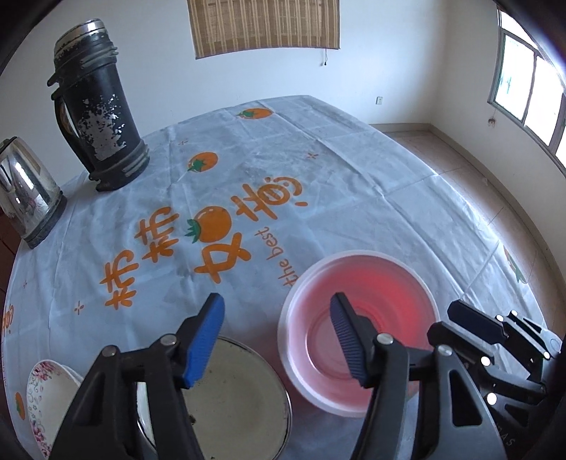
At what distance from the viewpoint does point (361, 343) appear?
0.071 meters

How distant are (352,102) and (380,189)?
2.065 m

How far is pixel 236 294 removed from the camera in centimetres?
19.4

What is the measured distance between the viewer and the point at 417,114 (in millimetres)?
2097

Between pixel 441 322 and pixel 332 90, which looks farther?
pixel 332 90

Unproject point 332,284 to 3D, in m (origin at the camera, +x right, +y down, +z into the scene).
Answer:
(0.040, 0.030, 0.150)

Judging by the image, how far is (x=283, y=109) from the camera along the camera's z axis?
18.59 inches

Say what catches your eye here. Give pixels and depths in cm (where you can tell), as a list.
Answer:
- black thermos [99, 120]
- steel kettle [25, 198]
- red plastic bowl [398, 300]: 13.7 cm
- floral plate [42, 400]
- white enamel bowl [234, 400]: 13.7 cm
- tablecloth [318, 170]: 30.1 cm

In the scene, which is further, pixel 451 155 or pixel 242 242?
pixel 451 155

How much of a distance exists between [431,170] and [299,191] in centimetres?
27.0

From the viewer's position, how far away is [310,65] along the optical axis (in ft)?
4.391

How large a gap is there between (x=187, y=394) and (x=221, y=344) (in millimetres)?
74

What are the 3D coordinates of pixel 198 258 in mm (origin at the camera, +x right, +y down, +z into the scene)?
(-82, 17, 218)

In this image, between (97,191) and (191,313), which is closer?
(191,313)

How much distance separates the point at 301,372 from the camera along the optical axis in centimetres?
11.4

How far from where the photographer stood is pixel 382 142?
0.361m

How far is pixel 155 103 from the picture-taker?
44.47 inches

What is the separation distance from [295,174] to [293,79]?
5.449 feet
